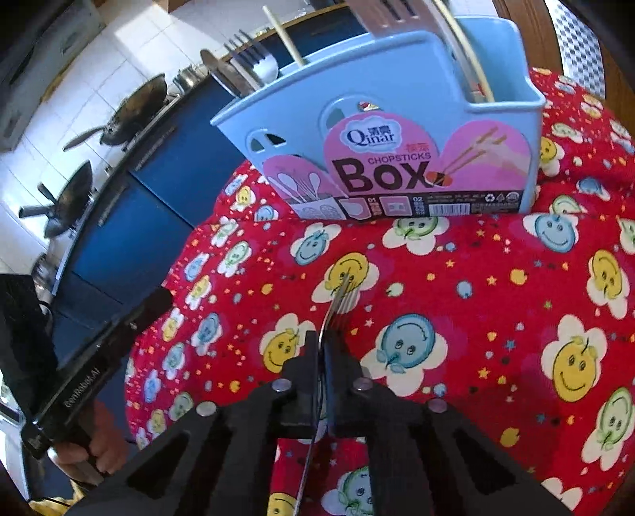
What's the range from the camera to the point at 192,377, in m?
Answer: 0.171 metres
What's the range from the camera to the point at 380,412, in m?
Answer: 0.065 metres
What's the range from the camera to the point at 421,421, in m?
Answer: 0.061 metres
What's the range from the camera to the point at 446,213, in m?
Answer: 0.131 metres
What's the range from the camera to the point at 386,352, in m?
Answer: 0.109 metres
What's the range from the camera to the point at 125,280, in m?
Answer: 0.611 metres
